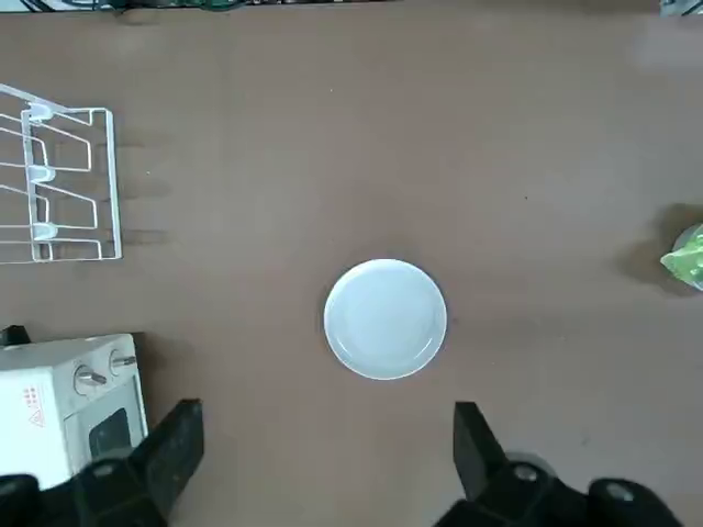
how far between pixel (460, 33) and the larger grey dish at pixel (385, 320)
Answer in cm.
44.7 centimeters.
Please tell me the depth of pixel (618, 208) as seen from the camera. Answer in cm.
64.8 centimeters.
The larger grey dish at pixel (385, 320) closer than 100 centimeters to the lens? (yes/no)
Yes.
